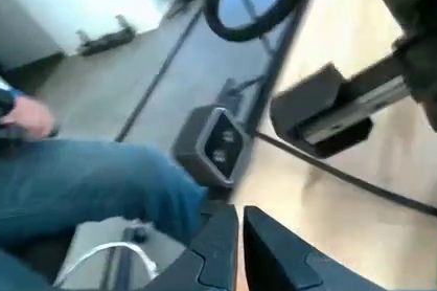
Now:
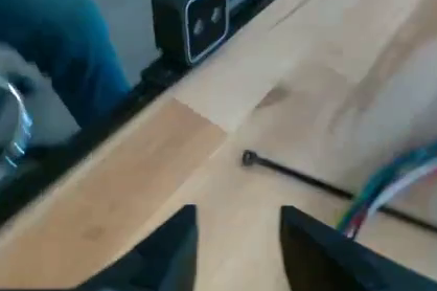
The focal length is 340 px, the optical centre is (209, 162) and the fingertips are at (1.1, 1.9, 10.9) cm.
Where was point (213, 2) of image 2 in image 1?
[220, 129]
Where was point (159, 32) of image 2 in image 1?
[194, 175]
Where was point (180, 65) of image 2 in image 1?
[223, 191]
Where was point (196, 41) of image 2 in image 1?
[223, 165]
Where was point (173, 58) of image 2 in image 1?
[214, 187]
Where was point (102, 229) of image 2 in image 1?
out of view
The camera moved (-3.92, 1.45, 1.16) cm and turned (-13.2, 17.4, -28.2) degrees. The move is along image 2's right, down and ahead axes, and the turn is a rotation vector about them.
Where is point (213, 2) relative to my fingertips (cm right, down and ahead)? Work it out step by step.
Same point in image 1: (220, 129)
Lens distortion: small
Corrected for the turn = (220, 129) rotated by (13.2, -17.4, 28.2) degrees = (152, 31)
Parallax in x = 152 - 213 = -61 px
Pixels from centre = 152 - 209 = -57 px
Depth = (focal length × move right - pixels from centre × move ahead) / parallax = (340 × (-3.92) - (-57) × 1.16) / (-61) = (-1332.8 - (-66.12)) / (-61) = -1266.68 / (-61) = 20.8 cm
Right of the camera = (x - centre x) × depth / focal length = (213 - 209) × 20.8 / 340 = 0.2 cm
Down from the camera = (y - centre y) × depth / focal length = (2 - 162) × 20.8 / 340 = -9.8 cm
Offset = (right, down, depth) - fingertips = (0.2, -9.8, 20.8) - (1.1, 1.9, 10.9) = (-0.9, -11.7, 9.9) cm
Between the fingers? no
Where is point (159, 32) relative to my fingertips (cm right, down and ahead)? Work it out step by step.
Same point in image 1: (194, 175)
Lens distortion: small
Corrected for the turn = (194, 175) rotated by (13.2, -17.4, 28.2) degrees = (104, 61)
Parallax in x = 104 - 159 = -55 px
Pixels from centre = 104 - 209 = -105 px
Depth = (focal length × move right - pixels from centre × move ahead) / parallax = (340 × (-3.92) - (-105) × 1.16) / (-55) = (-1332.8 - (-121.8)) / (-55) = -1211 / (-55) = 22.0 cm
Right of the camera = (x - centre x) × depth / focal length = (159 - 209) × 22.0 / 340 = -3.2 cm
Down from the camera = (y - centre y) × depth / focal length = (32 - 162) × 22.0 / 340 = -8.4 cm
Offset = (right, down, depth) - fingertips = (-3.2, -8.4, 22.0) - (1.1, 1.9, 10.9) = (-4.3, -10.3, 11.1) cm
Between the fingers? no
